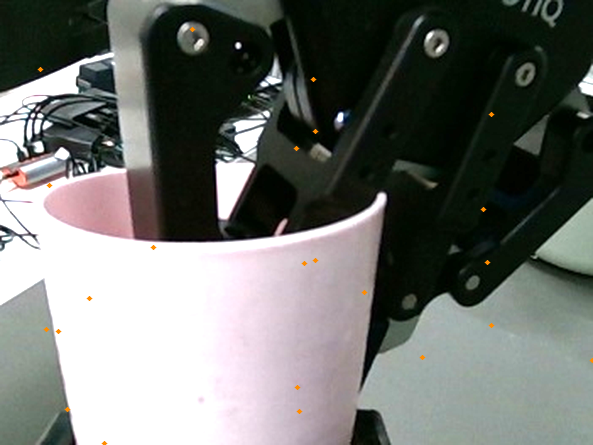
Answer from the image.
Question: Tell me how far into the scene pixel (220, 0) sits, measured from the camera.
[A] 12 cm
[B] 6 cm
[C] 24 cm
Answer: [A]

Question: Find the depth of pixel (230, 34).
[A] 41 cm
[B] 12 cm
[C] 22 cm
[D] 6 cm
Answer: [B]

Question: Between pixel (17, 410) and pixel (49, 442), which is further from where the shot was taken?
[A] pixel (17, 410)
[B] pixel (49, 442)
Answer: [A]

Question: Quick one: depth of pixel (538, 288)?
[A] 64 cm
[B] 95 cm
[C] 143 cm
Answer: [B]

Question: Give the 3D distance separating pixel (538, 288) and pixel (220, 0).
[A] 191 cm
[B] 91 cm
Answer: [B]

